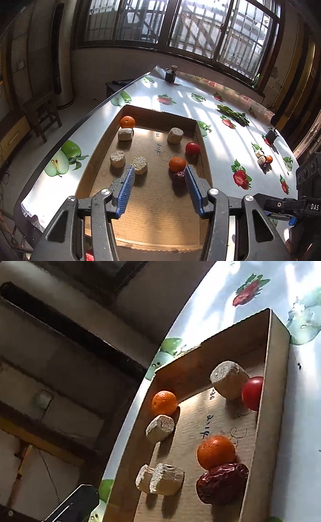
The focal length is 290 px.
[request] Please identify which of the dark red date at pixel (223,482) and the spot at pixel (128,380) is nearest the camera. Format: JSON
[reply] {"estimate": "dark red date at pixel (223,482)"}
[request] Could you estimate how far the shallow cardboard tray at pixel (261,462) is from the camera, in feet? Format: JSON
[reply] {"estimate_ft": 0.6}
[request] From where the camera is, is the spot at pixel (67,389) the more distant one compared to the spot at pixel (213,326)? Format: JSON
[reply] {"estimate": true}
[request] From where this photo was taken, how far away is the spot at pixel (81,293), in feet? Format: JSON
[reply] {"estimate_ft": 6.2}
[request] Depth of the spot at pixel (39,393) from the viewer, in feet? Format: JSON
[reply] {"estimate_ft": 6.2}
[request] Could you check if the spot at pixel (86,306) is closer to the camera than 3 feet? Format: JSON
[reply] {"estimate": false}
